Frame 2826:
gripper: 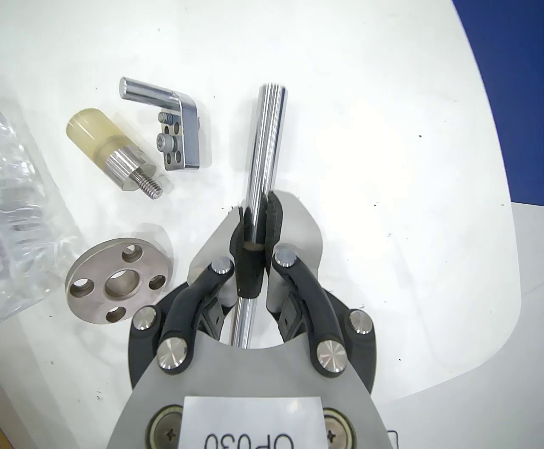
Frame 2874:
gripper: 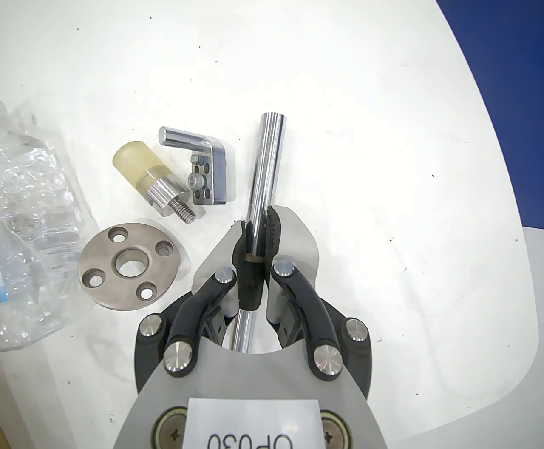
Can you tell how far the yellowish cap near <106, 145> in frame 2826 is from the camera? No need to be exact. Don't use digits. eleven centimetres
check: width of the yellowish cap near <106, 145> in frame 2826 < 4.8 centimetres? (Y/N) Y
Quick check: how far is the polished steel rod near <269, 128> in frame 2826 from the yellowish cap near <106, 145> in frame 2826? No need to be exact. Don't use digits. nine centimetres
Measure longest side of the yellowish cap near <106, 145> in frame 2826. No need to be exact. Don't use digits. six centimetres
